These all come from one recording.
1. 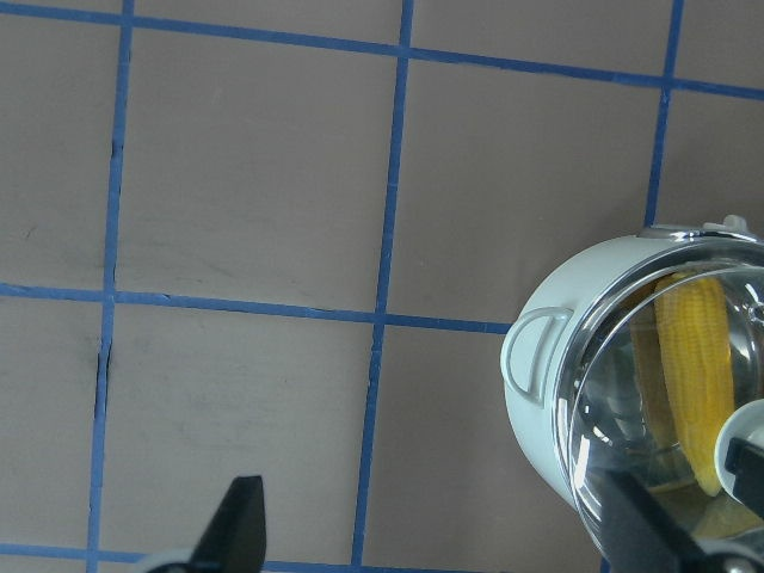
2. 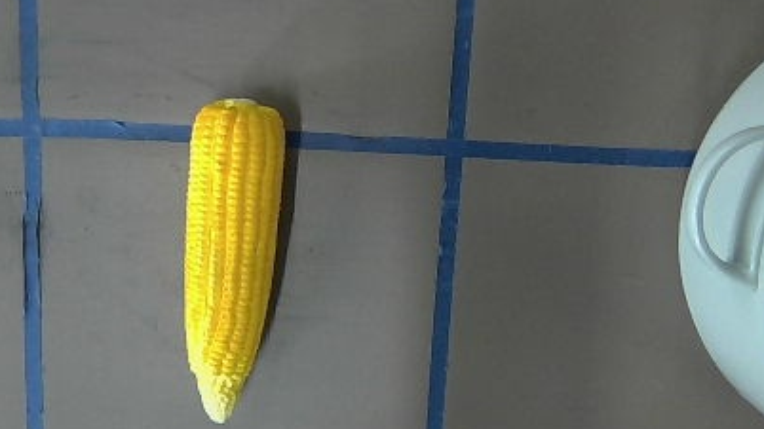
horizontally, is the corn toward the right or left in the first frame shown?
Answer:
right
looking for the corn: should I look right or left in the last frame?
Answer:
left
